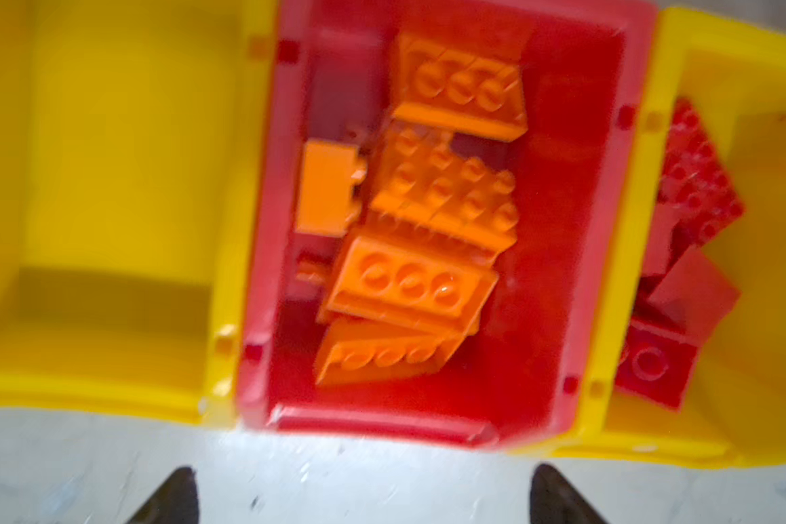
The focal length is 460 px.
**If you rotated this photo by 180 degrees, would the orange lego seen at (x=453, y=90) be the higher of the two, compared with the orange brick seen at (x=367, y=350)?**
no

**If the gripper visits the orange lego seen at (x=453, y=90) and then comes home, is the outward part of the trip rightward as seen from the wrist camera?**
yes

